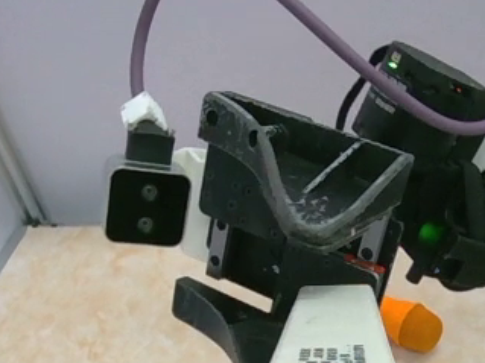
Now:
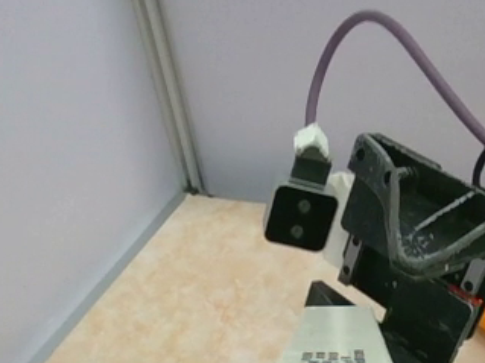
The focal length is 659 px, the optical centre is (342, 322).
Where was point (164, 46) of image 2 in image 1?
out of view
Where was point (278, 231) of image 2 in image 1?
moved
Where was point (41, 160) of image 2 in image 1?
out of view
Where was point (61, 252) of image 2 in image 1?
out of view
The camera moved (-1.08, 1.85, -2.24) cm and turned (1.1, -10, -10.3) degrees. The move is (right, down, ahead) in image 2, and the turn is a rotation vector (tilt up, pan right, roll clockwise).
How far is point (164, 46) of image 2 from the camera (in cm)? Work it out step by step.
Match in image 1: out of view, so can't triangulate
Depth ≈ 90.3 cm
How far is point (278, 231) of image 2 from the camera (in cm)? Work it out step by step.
Match in image 1: it moved, so can't triangulate
Depth ≈ 42.0 cm
